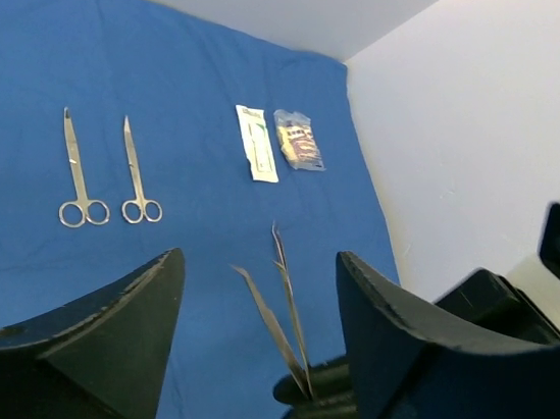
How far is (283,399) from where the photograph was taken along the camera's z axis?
18.4 cm

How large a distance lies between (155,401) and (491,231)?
78.4 cm

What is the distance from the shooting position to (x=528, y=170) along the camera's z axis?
0.711m

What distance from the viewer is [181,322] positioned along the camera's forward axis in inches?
18.44

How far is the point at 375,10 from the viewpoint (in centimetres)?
76.8

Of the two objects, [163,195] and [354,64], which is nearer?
[163,195]

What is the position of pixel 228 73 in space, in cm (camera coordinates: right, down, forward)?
(-8.3, -22.0, 64.8)

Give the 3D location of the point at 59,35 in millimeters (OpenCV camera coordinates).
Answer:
(-258, -204, 462)

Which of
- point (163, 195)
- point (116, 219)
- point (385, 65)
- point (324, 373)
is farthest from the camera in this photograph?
point (385, 65)

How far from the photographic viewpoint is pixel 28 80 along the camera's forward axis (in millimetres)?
422

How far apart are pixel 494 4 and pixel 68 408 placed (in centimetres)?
87.7

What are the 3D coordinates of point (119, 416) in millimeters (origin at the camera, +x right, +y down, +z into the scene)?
(-35, 45, 86)

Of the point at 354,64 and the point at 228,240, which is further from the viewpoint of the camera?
the point at 354,64

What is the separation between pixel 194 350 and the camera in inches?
18.48

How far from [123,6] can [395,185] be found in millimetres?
626

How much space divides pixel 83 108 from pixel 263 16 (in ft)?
1.247

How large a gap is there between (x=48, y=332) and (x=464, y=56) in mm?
857

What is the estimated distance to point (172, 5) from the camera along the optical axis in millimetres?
607

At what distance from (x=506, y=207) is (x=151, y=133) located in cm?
63.4

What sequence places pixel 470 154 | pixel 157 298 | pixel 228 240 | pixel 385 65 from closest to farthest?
pixel 157 298 → pixel 228 240 → pixel 470 154 → pixel 385 65

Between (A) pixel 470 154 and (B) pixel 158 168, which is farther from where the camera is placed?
(A) pixel 470 154

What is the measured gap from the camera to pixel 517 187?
725 millimetres

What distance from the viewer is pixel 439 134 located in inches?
31.99
